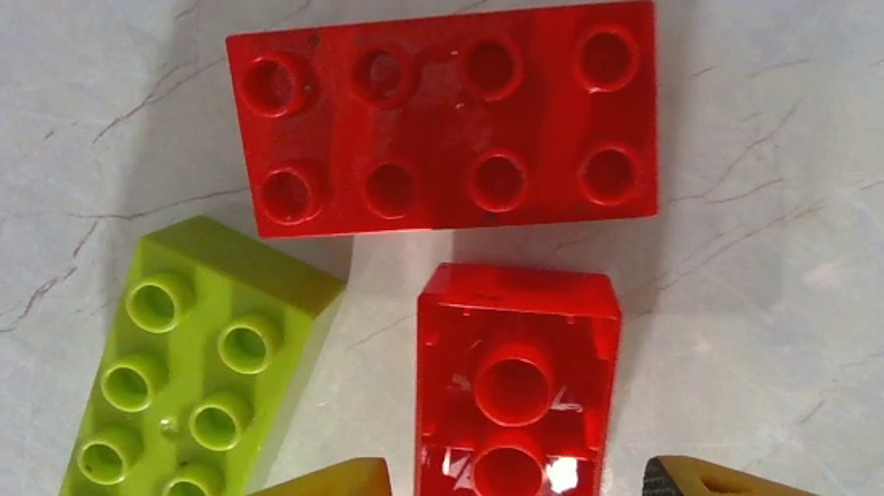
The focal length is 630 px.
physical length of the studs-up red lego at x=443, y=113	0.06 metres.
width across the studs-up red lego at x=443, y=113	0.03 metres.
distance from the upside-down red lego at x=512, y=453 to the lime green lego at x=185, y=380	0.06 metres.
